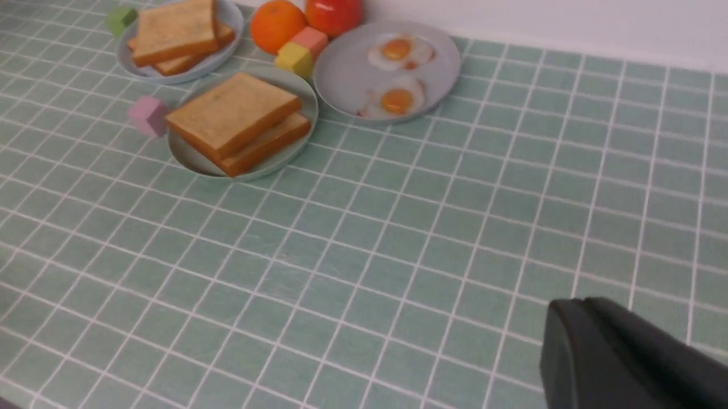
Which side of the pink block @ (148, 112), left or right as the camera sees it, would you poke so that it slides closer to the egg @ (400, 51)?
Left.
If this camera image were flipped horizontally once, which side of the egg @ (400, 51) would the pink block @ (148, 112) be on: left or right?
Right.
